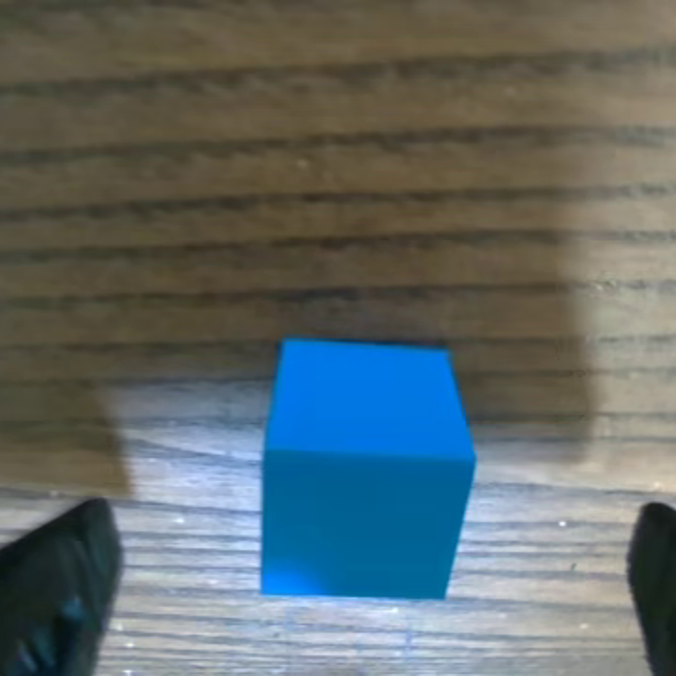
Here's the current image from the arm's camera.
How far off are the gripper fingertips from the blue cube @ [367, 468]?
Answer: 27 mm
